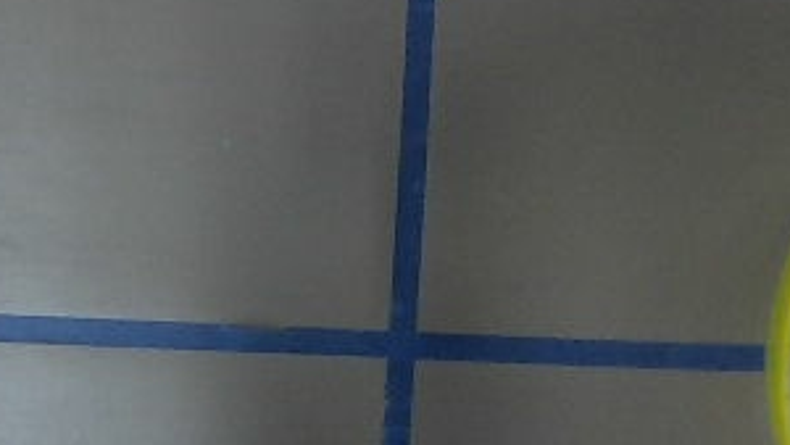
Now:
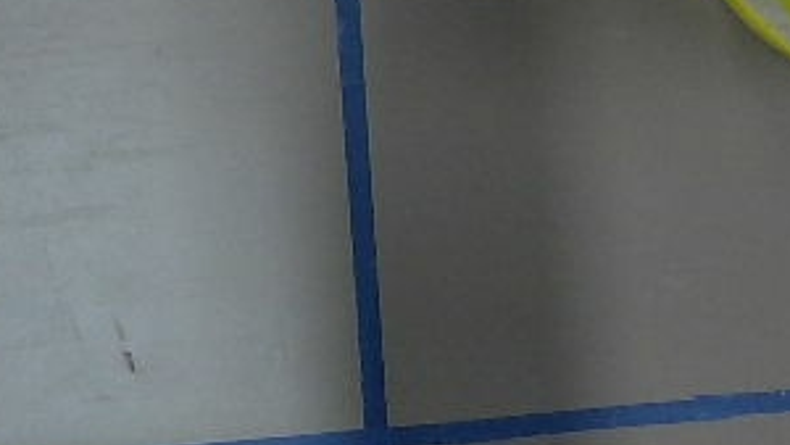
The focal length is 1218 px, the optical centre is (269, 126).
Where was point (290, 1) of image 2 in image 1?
out of view
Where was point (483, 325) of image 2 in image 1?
out of view
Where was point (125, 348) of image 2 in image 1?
out of view
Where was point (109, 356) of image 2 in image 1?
out of view
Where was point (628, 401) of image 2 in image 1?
out of view
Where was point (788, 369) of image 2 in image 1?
out of view
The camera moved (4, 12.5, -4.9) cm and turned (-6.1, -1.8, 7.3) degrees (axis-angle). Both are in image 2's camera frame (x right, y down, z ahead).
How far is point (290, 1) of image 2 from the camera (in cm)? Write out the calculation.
Match in image 1: out of view, so can't triangulate
Estimated depth ~ 49.6 cm
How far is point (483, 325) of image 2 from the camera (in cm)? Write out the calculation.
Match in image 1: out of view, so can't triangulate
Estimated depth ~ 51.9 cm
